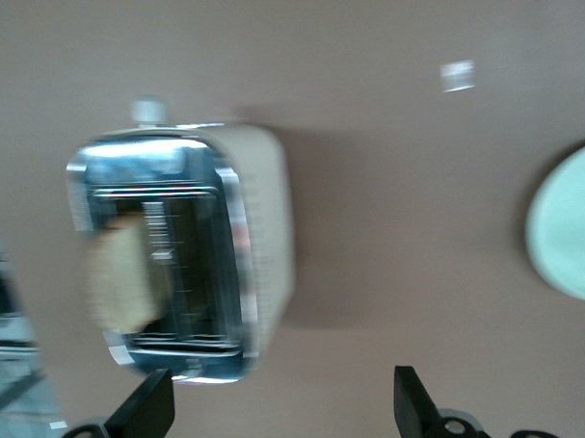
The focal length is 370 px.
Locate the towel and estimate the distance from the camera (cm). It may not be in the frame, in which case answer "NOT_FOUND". NOT_FOUND
